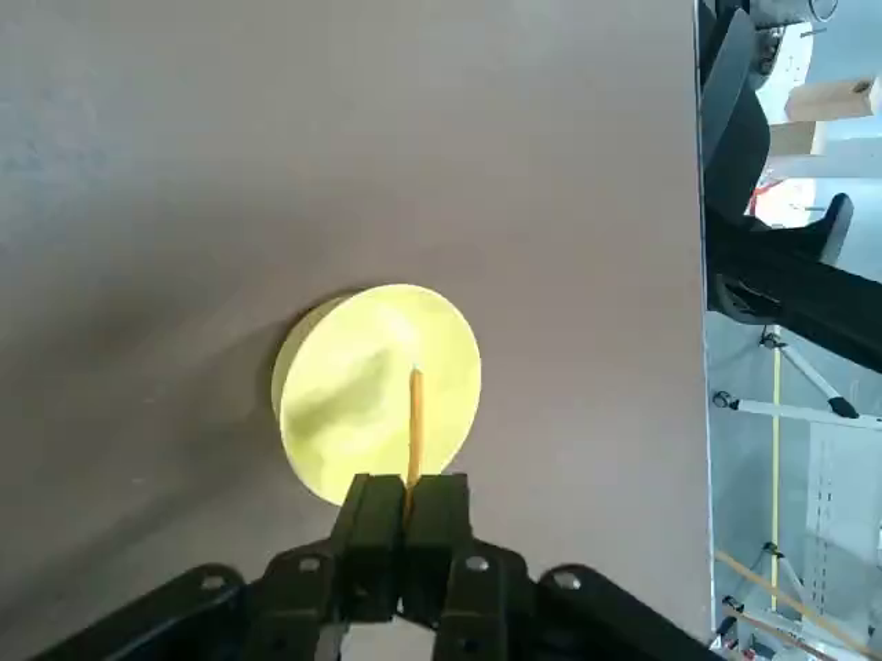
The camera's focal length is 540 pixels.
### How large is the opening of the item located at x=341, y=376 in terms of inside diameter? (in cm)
Around 11 cm

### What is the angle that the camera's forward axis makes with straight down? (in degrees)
Around 39°

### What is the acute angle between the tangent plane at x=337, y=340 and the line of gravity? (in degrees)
Around 75°

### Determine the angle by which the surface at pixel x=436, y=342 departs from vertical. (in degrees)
Around 20°

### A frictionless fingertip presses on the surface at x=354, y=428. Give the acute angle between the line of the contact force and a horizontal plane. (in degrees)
Around 78°

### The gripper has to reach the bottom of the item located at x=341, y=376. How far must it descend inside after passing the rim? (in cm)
Around 4 cm

